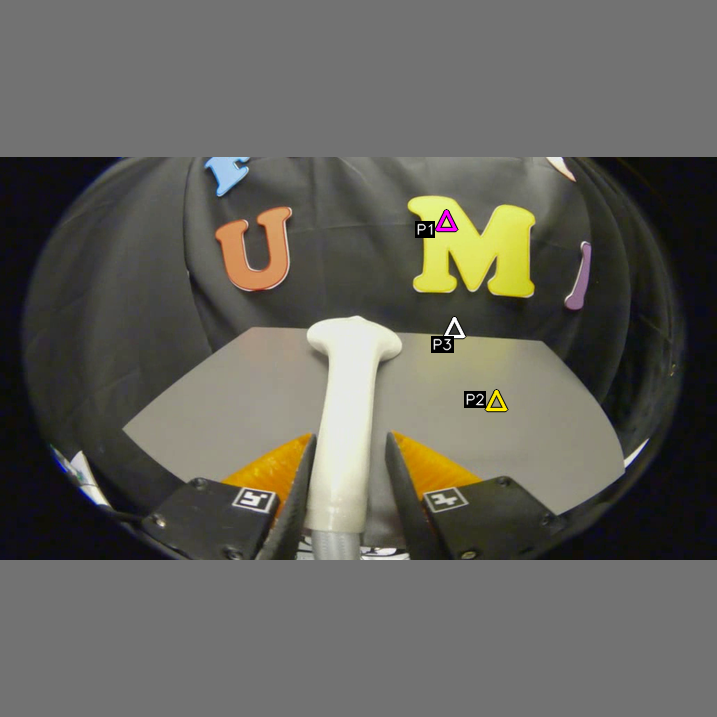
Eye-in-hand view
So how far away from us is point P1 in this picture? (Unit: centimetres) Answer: approx. 42.1 centimetres
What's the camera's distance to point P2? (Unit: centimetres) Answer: approx. 18.1 centimetres
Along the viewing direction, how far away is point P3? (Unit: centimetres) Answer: approx. 59.1 centimetres
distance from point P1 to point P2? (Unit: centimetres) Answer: approx. 50.7 centimetres
